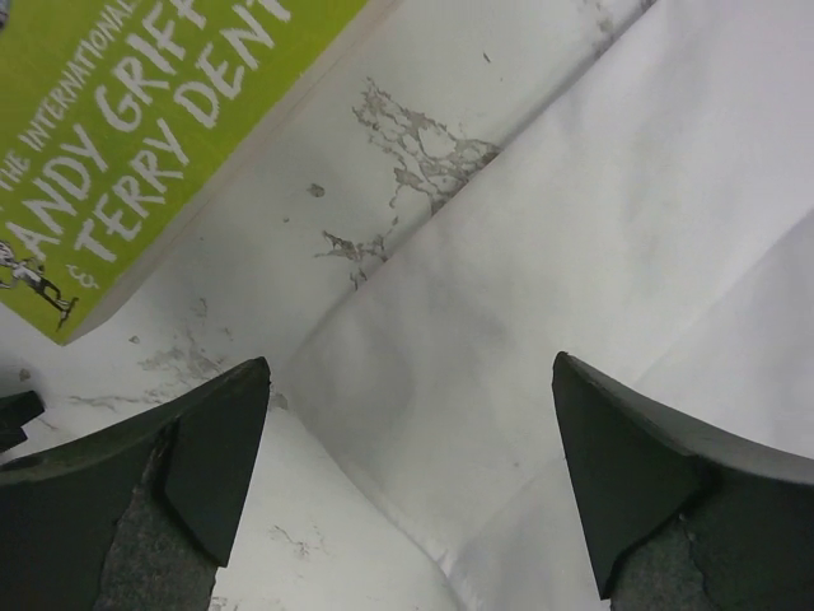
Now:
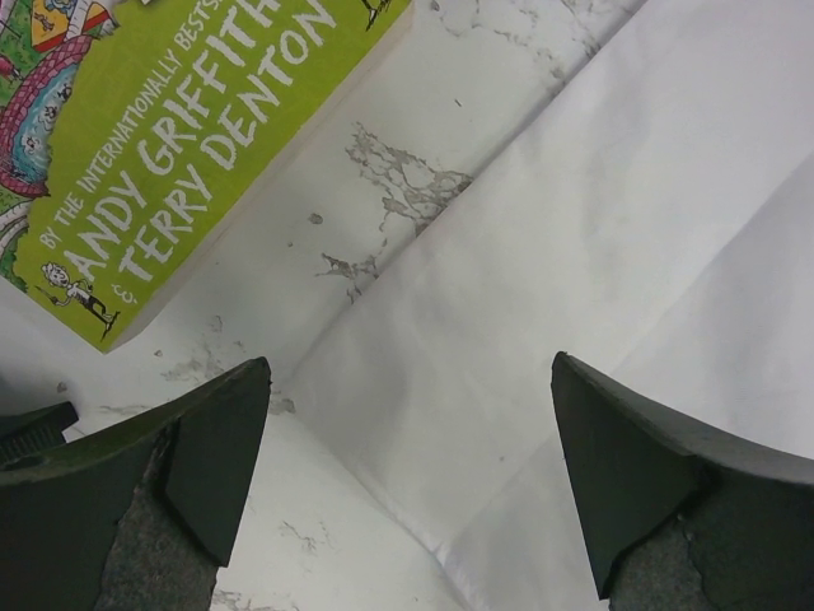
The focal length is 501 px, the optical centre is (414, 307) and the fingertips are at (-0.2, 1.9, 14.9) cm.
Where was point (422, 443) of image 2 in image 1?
[429, 445]
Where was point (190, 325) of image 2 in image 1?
[169, 309]
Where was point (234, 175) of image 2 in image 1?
[216, 134]
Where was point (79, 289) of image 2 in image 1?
[27, 269]
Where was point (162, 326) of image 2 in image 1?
[136, 309]
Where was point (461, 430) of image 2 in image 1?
[472, 433]
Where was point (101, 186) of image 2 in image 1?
[50, 143]
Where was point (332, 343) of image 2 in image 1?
[331, 333]
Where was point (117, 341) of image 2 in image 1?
[78, 331]
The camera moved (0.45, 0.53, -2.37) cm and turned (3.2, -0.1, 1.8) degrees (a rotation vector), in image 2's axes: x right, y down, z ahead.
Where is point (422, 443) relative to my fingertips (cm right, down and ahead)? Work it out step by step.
Match in image 1: (429, 445)
Lens distortion: small
Without the rotation = (429, 445) rotated by (-3.2, 0.1, -1.8) degrees = (435, 475)
Shift in y = 475 − 443 = 32 px
Pixels from centre = 475 − 307 = 168 px
Depth = (focal length × move down − pixels from centre × move ahead) / shift = (501 × 0.53 − 168 × (-2.37)) / 32 = (265.53 − (-398.16)) / 32 = 663.69 / 32 = 20.7 cm
Right of the camera = (x − centre x) × depth / focal length = (422 − 414) × 20.7 / 501 = 0.3 cm
Down from the camera = (y − centre y) × depth / focal length = (443 − 307) × 20.7 / 501 = 5.6 cm
Offset = (right, down, depth) − fingertips = (0.3, 5.6, 20.7) − (-0.2, 1.9, 14.9) = (0.5, 3.7, 5.8) cm
Would closing now pinch that exact spot? no
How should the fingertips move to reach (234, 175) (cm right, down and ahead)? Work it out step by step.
Match in image 1: (216, 134)
Lens distortion: small
Without the rotation = (216, 134) rotated by (-3.2, 0.1, -1.8) degrees = (216, 171)
Shift in x = 216 − 234 = -18 px
Pixels from centre = 216 − 414 = -198 px
Depth = (focal length × move right − pixels from centre × move ahead) / shift = (501 × 0.45 − (-198) × (-2.37)) / (-18) = (225.45 − 469.26) / (-18) = -243.81 / (-18) = 13.5 cm
Right of the camera = (x − centre x) × depth / focal length = (234 − 414) × 13.5 / 501 = -4.9 cm
Down from the camera = (y − centre y) × depth / focal length = (175 − 307) × 13.5 / 501 = -3.6 cm
Offset = (right, down, depth) − fingertips = (-4.9, -3.6, 13.5) − (-0.2, 1.9, 14.9) = (-4.7, -5.5, -1.4) cm
Would closing now pinch that exact spot? no
